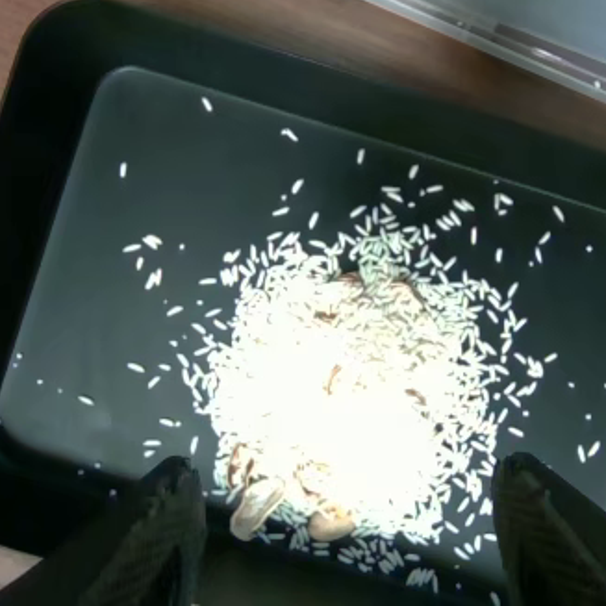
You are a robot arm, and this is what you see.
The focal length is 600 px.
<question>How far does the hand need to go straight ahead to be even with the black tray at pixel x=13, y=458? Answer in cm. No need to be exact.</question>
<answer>11 cm</answer>
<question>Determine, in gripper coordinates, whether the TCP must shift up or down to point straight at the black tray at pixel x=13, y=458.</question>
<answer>down</answer>
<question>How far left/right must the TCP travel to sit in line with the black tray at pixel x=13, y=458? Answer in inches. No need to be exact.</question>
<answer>left 5 in</answer>
